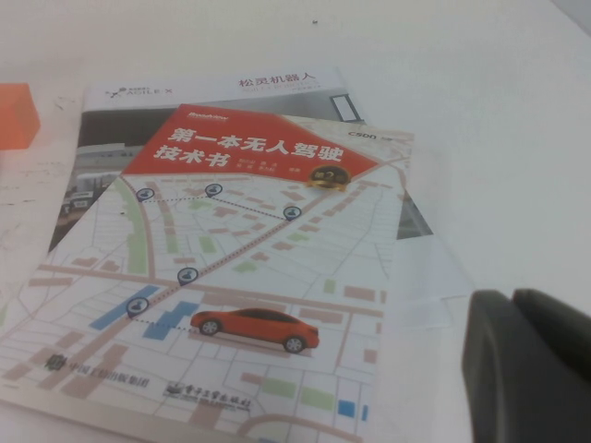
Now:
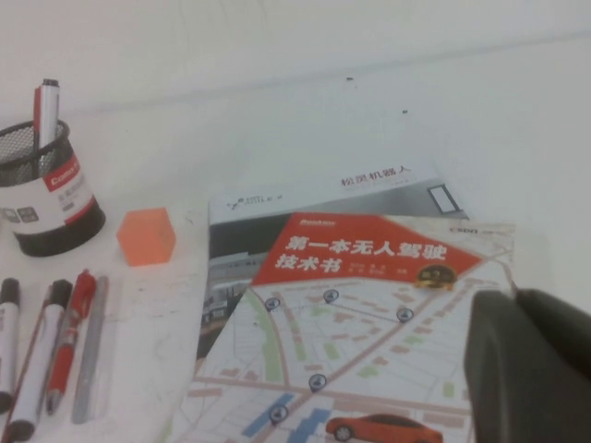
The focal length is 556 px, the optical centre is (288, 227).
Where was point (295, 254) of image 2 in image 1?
[179, 146]
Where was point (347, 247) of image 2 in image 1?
[238, 143]
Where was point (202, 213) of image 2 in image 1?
[76, 101]
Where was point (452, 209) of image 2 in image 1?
[352, 118]
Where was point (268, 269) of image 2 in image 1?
[145, 158]
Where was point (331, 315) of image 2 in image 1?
[211, 209]
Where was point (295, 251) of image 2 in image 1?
[178, 143]
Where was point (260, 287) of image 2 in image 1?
[133, 176]
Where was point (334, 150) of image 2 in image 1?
[235, 51]
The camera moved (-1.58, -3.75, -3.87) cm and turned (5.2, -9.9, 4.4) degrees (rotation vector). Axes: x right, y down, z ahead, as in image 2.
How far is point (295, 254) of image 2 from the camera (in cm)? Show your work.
Same point in image 1: (179, 146)
Lens distortion: small
Corrected for the turn = (179, 146) rotated by (-5.2, 9.9, -4.4) degrees = (273, 203)
Parallax in y = 203 − 254 = -51 px
Pixels from centre = 203 − 227 = -24 px
Depth = (focal length × move down − pixels from centre × move ahead) ÷ parallax = (556 × (-3.75) − (-24) × (-3.87)) ÷ (-51) = (-2085 − 92.88) ÷ (-51) = -2177.88 ÷ (-51) = 42.7 cm
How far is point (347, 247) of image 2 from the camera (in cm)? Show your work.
Same point in image 1: (238, 143)
Lens distortion: small
Corrected for the turn = (238, 143) rotated by (-5.2, 9.9, -4.4) degrees = (330, 195)
Parallax in y = 195 − 247 = -52 px
Pixels from centre = 195 − 227 = -32 px
Depth = (focal length × move down − pixels from centre × move ahead) ÷ parallax = (556 × (-3.75) − (-32) × (-3.87)) ÷ (-52) = (-2085 − 123.84) ÷ (-52) = -2208.84 ÷ (-52) = 42.5 cm
